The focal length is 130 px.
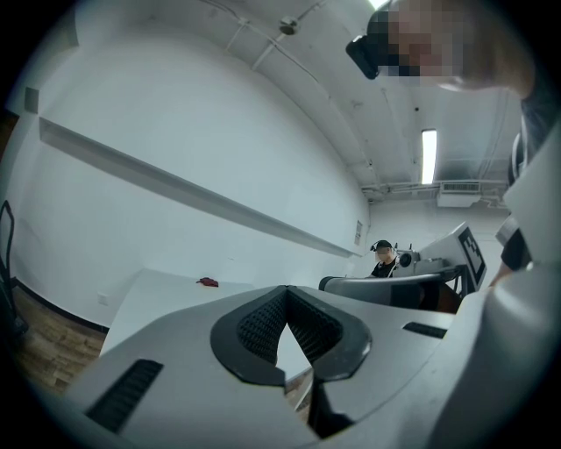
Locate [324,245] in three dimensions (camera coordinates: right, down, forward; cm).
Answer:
(64.6, 34.8, 192.9)

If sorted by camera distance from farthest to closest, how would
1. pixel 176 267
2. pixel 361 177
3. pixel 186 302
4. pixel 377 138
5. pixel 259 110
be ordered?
pixel 361 177
pixel 377 138
pixel 259 110
pixel 176 267
pixel 186 302

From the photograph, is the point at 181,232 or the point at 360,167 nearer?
the point at 181,232

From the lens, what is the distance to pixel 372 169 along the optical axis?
1.833m

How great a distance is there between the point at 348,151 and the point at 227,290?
241.9cm

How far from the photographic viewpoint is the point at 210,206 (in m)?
0.938

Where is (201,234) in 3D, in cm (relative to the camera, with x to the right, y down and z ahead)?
(-60.6, 8.7, 90.1)

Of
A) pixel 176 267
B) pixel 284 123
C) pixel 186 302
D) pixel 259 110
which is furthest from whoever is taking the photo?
pixel 284 123

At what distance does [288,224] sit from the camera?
127.1 centimetres

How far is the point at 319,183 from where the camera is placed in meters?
1.593

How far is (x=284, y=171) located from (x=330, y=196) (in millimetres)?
871

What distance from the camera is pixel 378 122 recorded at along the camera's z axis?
1283 millimetres

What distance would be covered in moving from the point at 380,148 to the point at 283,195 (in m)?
1.872

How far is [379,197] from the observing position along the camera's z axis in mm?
2725

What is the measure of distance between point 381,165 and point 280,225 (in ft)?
7.217

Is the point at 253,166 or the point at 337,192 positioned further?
the point at 337,192

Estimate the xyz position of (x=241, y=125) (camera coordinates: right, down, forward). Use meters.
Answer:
(-0.328, -0.789, 0.907)

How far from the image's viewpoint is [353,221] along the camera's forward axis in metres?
2.338

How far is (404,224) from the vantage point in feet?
7.864

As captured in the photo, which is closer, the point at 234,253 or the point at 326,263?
the point at 234,253

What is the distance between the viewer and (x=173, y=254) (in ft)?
2.554

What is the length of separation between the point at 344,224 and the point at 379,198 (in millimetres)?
1623

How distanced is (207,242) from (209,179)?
47.2 cm
